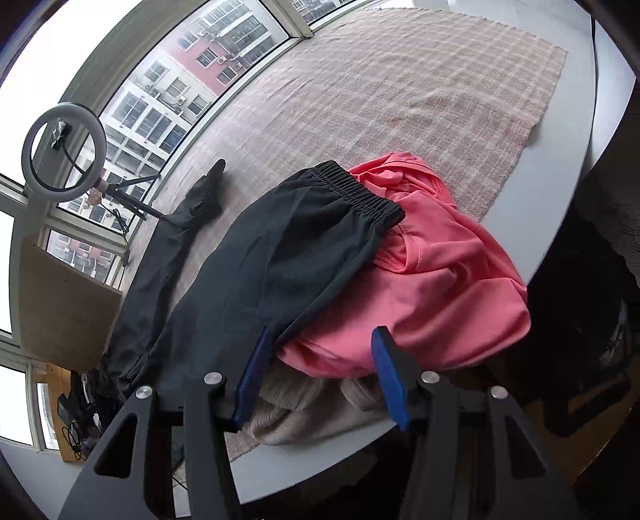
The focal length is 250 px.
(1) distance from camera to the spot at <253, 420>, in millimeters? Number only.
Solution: 213
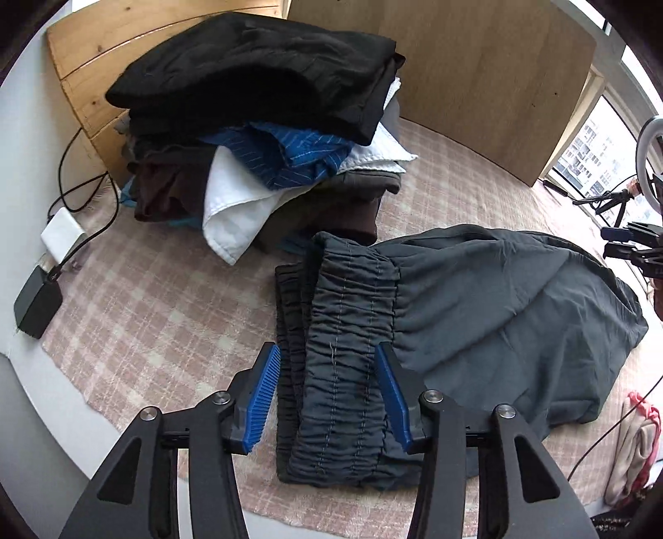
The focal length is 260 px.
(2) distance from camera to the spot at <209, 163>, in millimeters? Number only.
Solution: 156
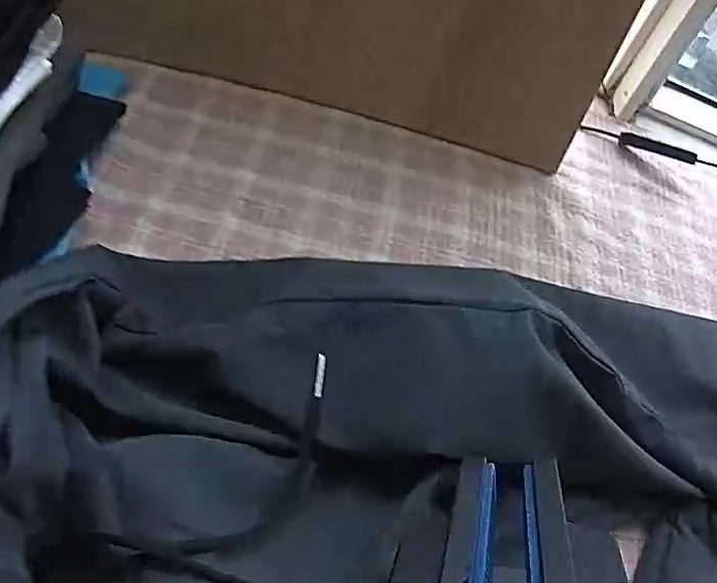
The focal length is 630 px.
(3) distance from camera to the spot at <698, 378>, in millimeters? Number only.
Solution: 347
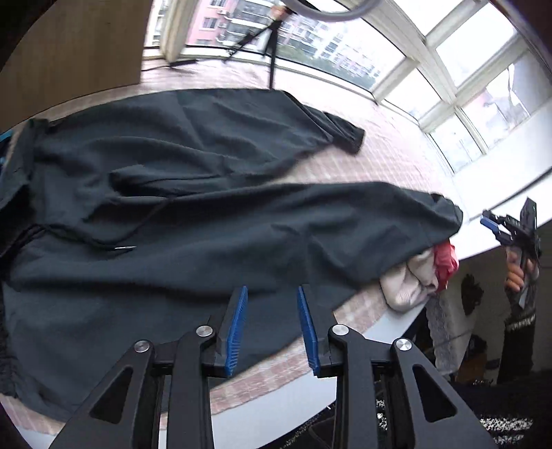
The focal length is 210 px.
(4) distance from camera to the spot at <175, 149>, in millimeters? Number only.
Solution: 246
